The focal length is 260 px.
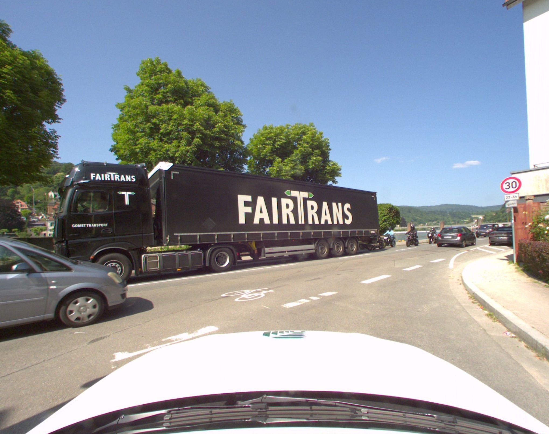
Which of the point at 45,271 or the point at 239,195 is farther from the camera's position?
the point at 239,195

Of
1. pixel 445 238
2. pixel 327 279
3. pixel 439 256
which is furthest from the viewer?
pixel 445 238

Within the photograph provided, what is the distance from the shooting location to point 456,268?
29.9 feet

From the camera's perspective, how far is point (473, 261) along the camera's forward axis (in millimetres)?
10051

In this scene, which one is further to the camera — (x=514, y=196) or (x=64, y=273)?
(x=514, y=196)

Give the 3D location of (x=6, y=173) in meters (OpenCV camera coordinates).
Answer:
(-13.49, -2.13, 13.63)

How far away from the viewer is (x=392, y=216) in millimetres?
29131

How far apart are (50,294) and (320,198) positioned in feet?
38.7

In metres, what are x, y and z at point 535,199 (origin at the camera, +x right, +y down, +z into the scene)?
(9.19, -0.59, 9.02)

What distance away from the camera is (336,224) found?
14.7 m

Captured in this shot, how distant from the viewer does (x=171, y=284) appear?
7989 mm

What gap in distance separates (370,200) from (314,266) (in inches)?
333

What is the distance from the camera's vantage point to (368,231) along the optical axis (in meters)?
16.3

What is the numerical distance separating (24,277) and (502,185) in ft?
43.4

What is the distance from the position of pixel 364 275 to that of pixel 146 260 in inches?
282

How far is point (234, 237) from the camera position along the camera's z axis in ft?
34.9

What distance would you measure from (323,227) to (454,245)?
12102mm

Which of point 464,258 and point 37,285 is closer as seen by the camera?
point 37,285

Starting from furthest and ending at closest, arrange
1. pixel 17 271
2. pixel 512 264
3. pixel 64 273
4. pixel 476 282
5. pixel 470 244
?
pixel 470 244 > pixel 512 264 > pixel 476 282 > pixel 64 273 > pixel 17 271

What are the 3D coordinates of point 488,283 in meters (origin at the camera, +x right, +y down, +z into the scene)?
(5.03, 1.55, 5.94)

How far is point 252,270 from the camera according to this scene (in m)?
9.99

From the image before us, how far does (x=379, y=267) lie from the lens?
32.2 ft

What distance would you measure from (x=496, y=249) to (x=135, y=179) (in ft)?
65.1
